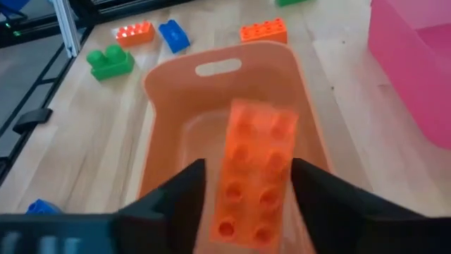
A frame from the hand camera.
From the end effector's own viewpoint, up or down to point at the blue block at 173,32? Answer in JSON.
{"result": "up"}
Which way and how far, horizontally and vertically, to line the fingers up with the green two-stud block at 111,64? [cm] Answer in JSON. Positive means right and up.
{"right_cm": -19.0, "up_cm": 2.4}
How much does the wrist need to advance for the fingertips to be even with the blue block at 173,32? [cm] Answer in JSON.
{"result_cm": 30.2}
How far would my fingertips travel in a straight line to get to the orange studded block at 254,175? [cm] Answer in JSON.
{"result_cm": 1.1}
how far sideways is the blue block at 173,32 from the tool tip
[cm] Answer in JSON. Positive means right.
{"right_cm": -9.8}
